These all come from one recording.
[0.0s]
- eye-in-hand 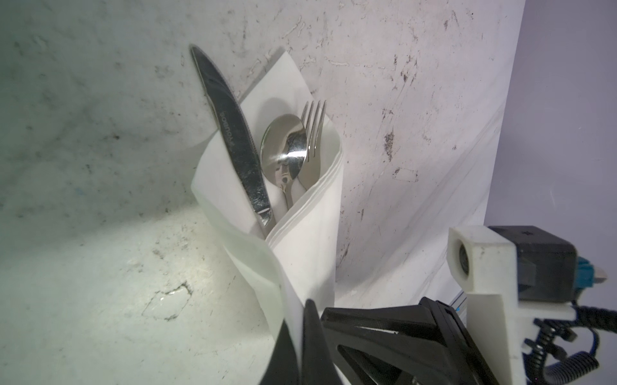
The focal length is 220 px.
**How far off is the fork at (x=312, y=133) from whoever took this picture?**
6.1 in

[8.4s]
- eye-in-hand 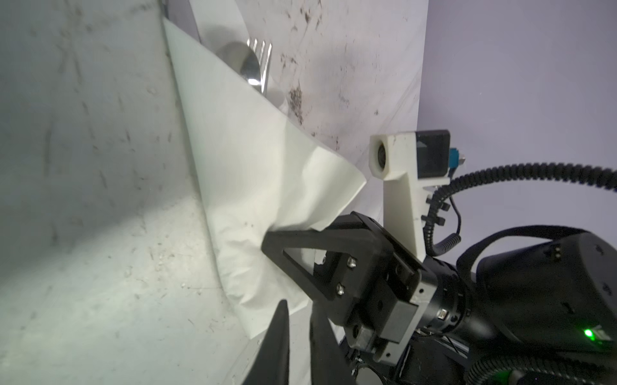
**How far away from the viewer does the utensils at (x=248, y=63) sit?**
5.5 in

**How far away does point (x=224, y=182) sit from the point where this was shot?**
5.2 in

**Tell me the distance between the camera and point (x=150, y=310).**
4.8 in

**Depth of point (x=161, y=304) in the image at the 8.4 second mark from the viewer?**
4.9 in

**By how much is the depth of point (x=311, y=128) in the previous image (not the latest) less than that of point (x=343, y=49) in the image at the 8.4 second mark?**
2.3 in

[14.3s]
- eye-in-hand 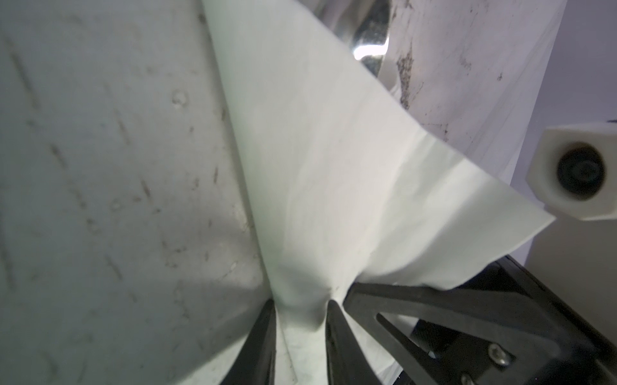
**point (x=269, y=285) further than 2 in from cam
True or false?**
True

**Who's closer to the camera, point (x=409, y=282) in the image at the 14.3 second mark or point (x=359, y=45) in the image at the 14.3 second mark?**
Point (x=359, y=45) in the image at the 14.3 second mark

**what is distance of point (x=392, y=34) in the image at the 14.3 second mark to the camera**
3.7 in

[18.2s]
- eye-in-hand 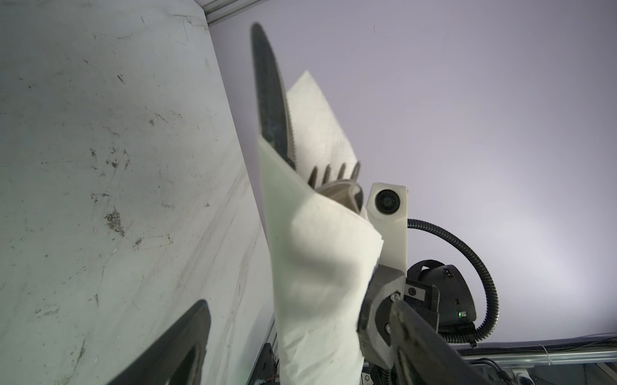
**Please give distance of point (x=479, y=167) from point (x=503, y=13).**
12.2 in

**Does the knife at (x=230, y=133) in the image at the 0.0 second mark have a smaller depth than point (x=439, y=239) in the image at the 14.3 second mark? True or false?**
False

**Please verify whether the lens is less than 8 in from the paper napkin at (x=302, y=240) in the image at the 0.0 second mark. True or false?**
True

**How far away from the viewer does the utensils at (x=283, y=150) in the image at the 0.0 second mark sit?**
5.3 in

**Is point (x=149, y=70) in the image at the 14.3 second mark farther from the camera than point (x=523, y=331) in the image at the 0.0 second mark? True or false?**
False

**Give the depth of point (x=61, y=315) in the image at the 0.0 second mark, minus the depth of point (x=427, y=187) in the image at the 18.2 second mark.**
-18.1 in

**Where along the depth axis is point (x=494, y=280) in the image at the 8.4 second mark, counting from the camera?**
5.9 in

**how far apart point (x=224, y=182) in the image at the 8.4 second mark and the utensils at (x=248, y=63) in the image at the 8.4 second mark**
2.9 in

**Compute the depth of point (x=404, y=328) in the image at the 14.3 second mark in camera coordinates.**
4.5 in

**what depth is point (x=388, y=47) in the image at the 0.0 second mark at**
7.5 in

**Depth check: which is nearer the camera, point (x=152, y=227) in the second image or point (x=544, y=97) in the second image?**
Point (x=152, y=227) in the second image

